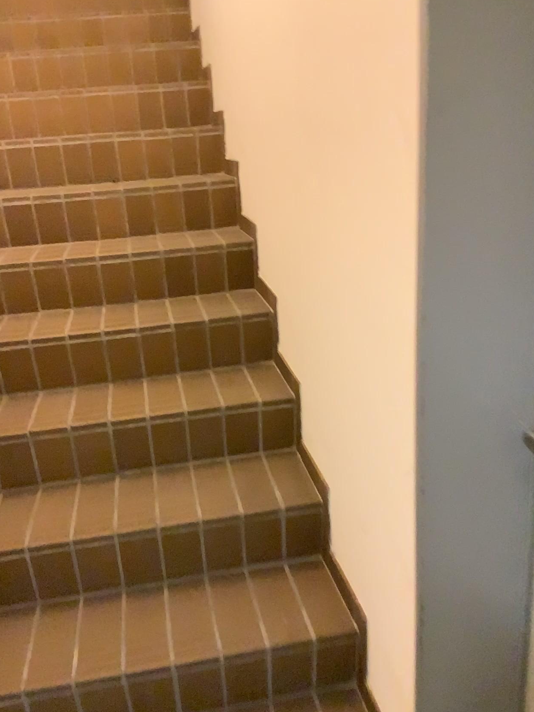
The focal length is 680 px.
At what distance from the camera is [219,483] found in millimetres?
1883

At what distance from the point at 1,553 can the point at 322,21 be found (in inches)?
54.2

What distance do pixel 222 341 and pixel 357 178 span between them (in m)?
1.00

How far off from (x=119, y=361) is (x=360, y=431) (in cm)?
94

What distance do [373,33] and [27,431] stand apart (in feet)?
4.37

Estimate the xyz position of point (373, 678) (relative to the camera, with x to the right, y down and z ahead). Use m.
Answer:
(0.23, 0.71, 1.50)

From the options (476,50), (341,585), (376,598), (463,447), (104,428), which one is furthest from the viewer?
(104,428)

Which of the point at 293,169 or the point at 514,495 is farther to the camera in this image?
the point at 293,169

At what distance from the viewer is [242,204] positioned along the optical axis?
97.3 inches

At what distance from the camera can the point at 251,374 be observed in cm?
212

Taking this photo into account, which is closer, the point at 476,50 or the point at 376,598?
the point at 476,50

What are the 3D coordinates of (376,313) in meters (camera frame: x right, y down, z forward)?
(0.19, -0.08, 1.21)

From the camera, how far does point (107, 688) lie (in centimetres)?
145

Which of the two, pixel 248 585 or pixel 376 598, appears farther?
pixel 248 585

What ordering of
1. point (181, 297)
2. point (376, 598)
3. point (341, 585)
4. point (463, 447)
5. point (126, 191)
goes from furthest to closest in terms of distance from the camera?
1. point (126, 191)
2. point (181, 297)
3. point (341, 585)
4. point (376, 598)
5. point (463, 447)

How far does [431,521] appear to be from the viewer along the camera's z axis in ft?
3.50

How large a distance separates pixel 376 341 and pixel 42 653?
104 centimetres

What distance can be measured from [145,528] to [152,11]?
9.07 ft

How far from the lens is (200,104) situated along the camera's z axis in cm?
289

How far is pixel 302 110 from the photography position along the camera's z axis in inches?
61.2

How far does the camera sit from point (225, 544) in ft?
5.59

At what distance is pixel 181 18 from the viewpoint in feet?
10.9

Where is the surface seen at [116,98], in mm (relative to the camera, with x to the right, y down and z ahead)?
(-657, -1126, 2970)
